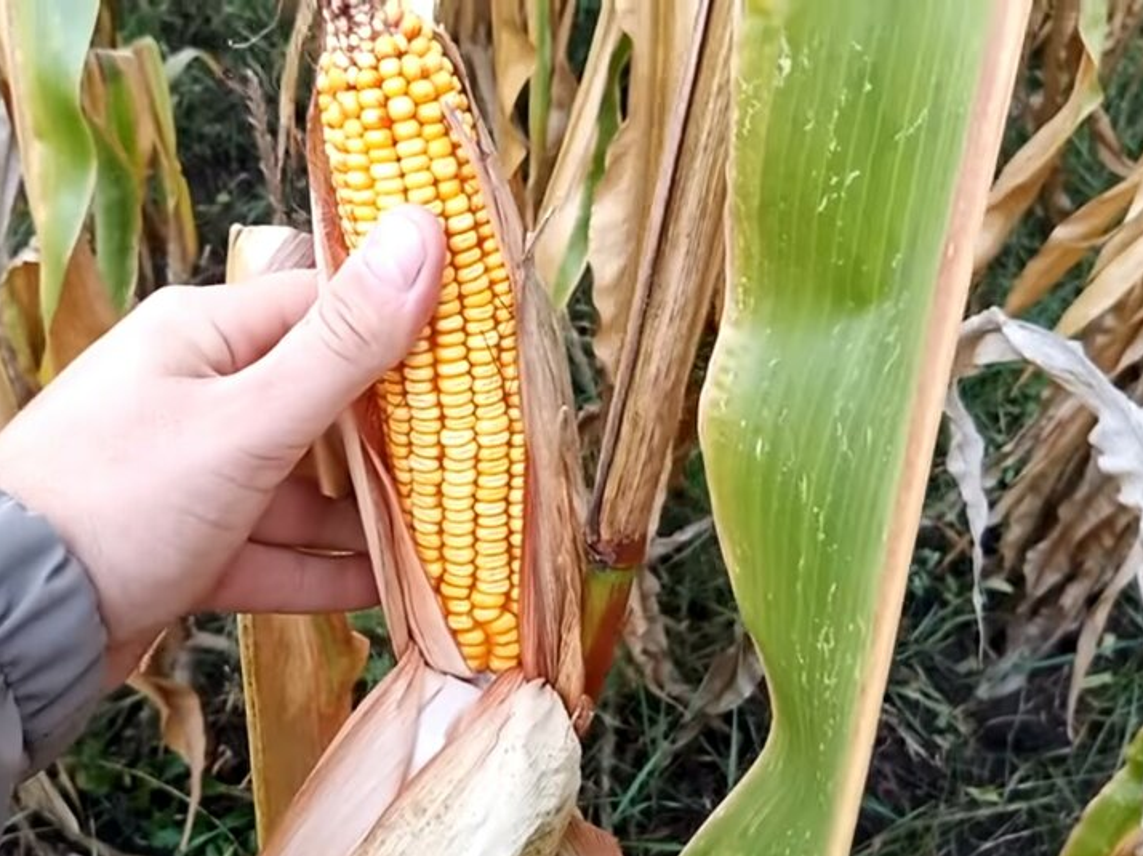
Which one's further back, the dried corn leaf at pixel 175,711 or the brown papery husk at pixel 543,440? Answer: the dried corn leaf
Compute the depth of the green corn leaf at pixel 117,168 in camera coordinates. (Unit: centimetres) Answer: 89.9 centimeters
